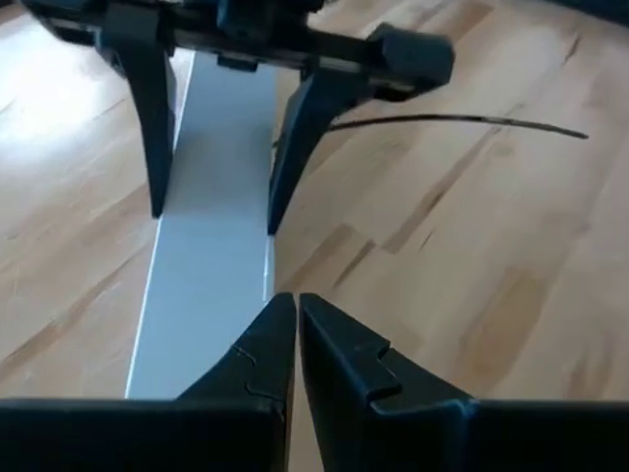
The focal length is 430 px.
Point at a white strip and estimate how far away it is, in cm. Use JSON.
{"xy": [211, 275], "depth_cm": 18.1}
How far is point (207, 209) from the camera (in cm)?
19.8
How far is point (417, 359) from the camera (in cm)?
24.6
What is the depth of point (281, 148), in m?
0.200
